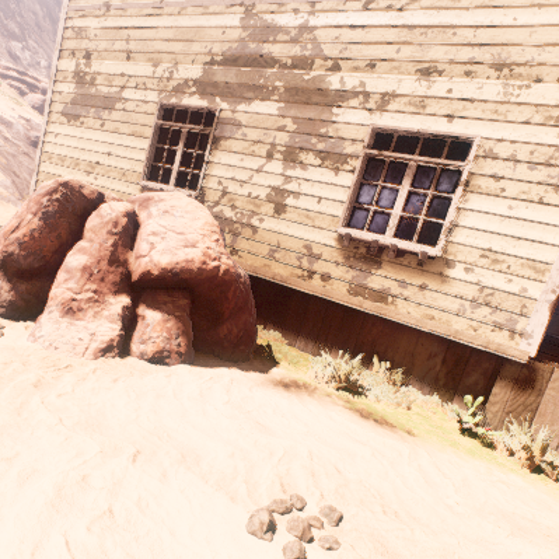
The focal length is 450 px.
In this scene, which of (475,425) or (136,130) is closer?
(475,425)

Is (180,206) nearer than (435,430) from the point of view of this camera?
No

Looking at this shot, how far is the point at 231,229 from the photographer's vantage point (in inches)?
294

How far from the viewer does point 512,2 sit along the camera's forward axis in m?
5.92

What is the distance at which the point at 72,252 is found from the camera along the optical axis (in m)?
4.68

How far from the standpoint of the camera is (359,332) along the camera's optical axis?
656 centimetres

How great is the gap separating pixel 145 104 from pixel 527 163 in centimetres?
635

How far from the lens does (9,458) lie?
2227mm

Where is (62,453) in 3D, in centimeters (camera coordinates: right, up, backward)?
(-127, -102, -243)

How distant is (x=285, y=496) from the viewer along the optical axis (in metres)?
2.74

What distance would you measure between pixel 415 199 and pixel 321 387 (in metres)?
12.1

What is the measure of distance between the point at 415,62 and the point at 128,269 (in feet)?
15.2

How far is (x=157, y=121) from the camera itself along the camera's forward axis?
8.23m

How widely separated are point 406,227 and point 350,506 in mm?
14146

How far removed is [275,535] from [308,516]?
30 cm

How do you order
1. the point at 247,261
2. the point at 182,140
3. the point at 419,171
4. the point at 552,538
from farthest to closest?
the point at 419,171, the point at 182,140, the point at 247,261, the point at 552,538

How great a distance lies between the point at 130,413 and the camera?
316cm

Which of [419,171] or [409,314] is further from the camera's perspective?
[419,171]

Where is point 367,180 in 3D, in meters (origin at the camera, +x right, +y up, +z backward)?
(1.21, 1.39, -6.71)

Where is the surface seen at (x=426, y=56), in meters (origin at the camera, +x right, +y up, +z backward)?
(1.85, 2.84, -6.30)

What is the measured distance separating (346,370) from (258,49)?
526 centimetres

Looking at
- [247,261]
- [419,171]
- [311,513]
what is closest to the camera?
[311,513]

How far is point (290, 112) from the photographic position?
7.10 m
